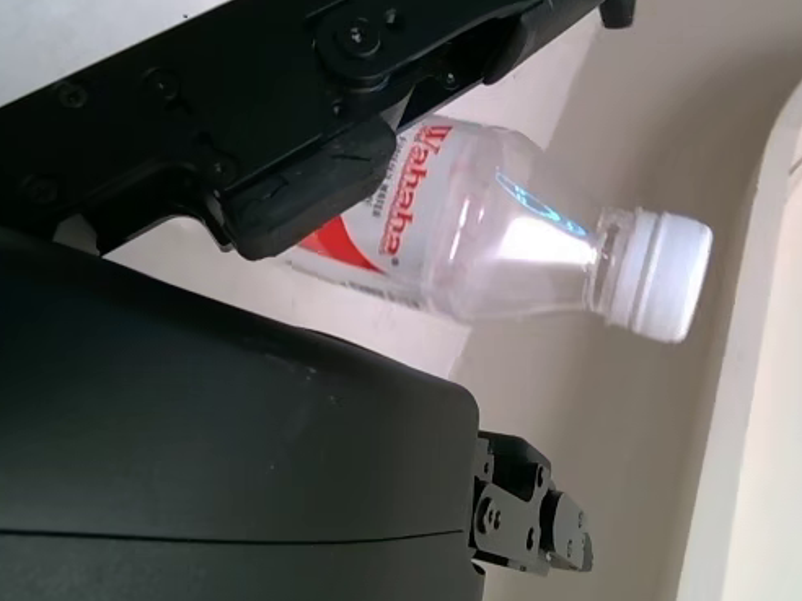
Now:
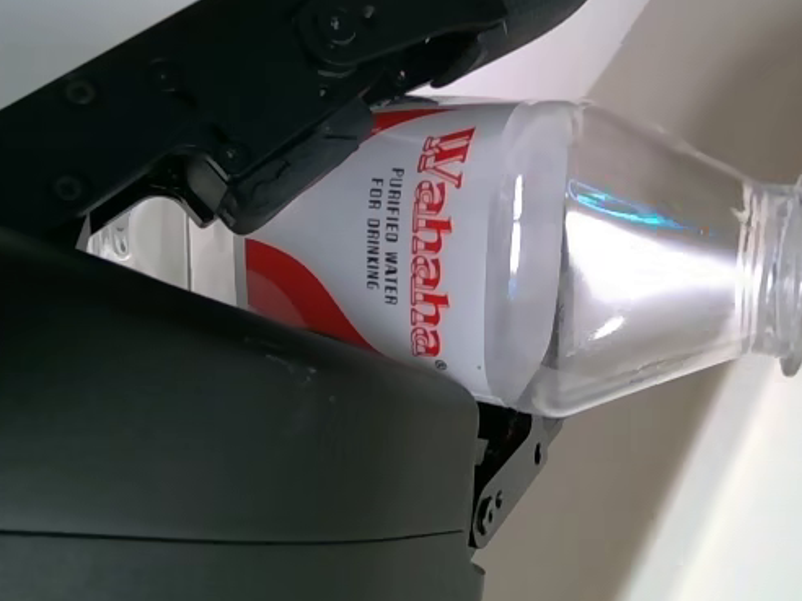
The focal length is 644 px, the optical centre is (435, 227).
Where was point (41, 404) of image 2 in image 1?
on the gripper
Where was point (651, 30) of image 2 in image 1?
[602, 116]
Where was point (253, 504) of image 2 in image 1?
on the gripper
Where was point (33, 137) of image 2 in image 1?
on the gripper
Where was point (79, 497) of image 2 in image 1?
on the gripper
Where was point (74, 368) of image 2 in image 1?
on the gripper
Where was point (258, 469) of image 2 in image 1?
on the gripper
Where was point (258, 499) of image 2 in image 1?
on the gripper
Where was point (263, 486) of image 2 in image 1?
on the gripper
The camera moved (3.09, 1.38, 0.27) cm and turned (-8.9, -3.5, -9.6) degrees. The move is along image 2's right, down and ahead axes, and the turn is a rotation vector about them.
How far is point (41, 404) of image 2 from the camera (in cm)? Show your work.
In image 1: it moves with the camera, so can't triangulate
Depth by eye ≈ 5.0 cm
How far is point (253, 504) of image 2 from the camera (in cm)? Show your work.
In image 1: it moves with the camera, so can't triangulate
Depth by eye ≈ 6.2 cm
